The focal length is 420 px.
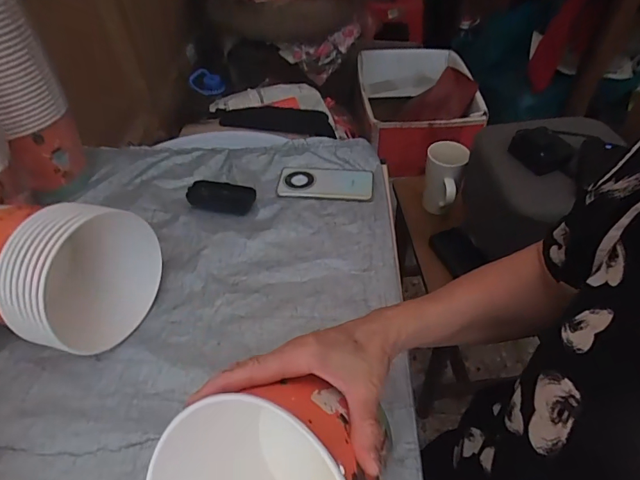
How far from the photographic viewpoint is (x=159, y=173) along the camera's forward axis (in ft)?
2.413

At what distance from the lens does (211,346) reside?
1.672 feet

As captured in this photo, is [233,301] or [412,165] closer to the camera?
[233,301]

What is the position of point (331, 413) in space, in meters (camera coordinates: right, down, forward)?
(0.008, 0.124, 0.301)

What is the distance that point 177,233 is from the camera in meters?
0.648

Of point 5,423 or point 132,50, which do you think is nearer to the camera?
point 5,423

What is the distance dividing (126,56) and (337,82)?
0.692 metres

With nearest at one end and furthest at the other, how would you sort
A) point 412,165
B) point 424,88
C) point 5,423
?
point 5,423, point 412,165, point 424,88

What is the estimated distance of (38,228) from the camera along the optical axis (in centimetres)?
42.8

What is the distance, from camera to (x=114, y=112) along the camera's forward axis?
111.5 cm

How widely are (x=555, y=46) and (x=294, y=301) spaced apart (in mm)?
1705

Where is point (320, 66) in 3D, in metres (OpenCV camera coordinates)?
(0.004, -0.575, 1.374)

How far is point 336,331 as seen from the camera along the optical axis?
0.346m

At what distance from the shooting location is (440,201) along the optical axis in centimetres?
88.0

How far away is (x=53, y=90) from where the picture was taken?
61.9 centimetres

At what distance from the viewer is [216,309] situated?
1.800ft

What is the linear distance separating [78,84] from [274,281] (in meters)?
0.778

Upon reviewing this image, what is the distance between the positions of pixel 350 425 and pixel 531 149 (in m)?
0.596

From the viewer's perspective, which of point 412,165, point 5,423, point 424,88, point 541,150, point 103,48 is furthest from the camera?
point 424,88

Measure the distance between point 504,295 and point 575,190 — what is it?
360mm

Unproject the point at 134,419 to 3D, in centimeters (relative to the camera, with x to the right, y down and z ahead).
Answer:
(-19.5, 18.9, 44.9)

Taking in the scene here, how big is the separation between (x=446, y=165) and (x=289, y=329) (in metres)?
0.497
